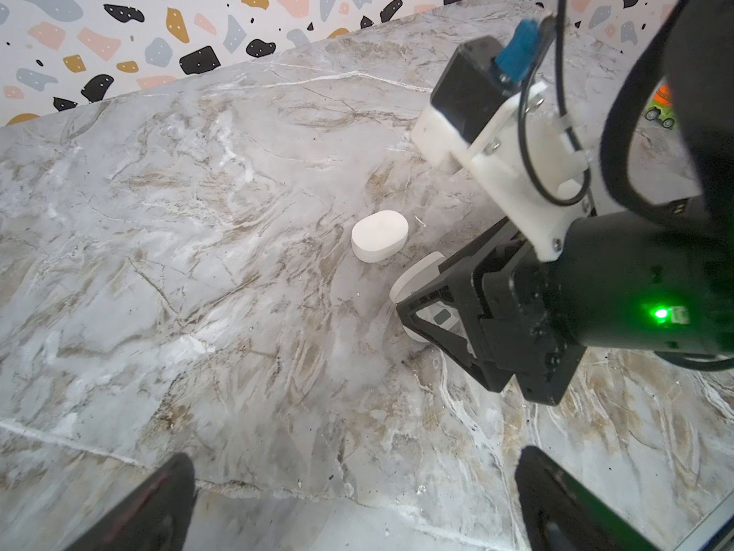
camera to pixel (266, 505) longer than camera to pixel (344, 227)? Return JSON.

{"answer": false}

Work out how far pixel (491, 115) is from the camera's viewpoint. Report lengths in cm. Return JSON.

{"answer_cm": 14.1}

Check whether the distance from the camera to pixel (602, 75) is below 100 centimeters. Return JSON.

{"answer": true}

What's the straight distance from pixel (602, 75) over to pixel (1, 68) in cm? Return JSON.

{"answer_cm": 83.8}

